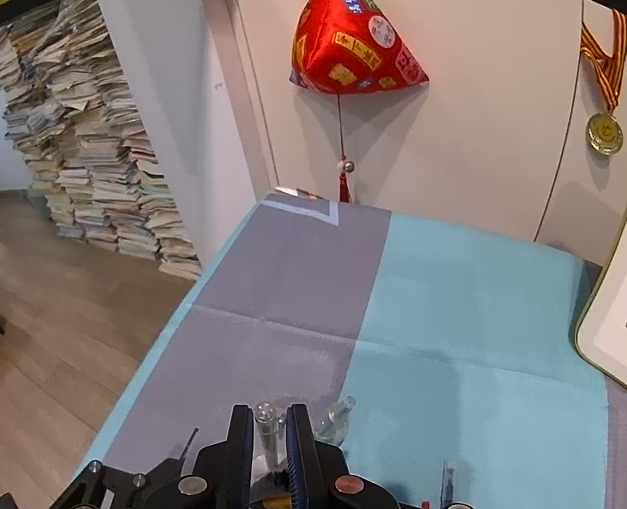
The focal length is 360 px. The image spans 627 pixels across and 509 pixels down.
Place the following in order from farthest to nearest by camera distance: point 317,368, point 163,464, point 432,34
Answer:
point 432,34
point 317,368
point 163,464

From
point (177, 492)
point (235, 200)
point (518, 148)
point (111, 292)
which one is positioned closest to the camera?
point (177, 492)

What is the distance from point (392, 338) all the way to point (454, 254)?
0.435 ft

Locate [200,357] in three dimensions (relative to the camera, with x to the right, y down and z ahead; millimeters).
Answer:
(-100, 90, 301)

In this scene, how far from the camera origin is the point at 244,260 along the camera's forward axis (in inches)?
15.33

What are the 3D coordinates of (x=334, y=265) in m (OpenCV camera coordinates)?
(0.021, 0.011, 0.372)

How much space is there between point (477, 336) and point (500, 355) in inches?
1.12

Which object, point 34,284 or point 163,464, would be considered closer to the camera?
point 163,464

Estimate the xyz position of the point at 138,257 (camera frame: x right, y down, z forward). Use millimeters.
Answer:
(-643, -8, 1237)

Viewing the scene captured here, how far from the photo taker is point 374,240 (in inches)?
15.60

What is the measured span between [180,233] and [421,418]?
3.011 feet

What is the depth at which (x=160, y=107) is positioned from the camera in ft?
2.038

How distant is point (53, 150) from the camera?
3.415 ft

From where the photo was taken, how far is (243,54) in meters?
0.560

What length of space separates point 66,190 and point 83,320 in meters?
0.521

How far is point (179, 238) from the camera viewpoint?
1042 mm

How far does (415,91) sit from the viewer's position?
509 millimetres

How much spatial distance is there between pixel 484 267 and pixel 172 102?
0.584 meters

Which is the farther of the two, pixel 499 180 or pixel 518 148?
pixel 499 180

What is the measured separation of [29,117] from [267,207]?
1.075 m

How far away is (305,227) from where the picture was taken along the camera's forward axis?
0.422m

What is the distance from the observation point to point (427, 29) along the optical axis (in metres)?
0.430

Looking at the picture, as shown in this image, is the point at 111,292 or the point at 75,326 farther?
the point at 111,292
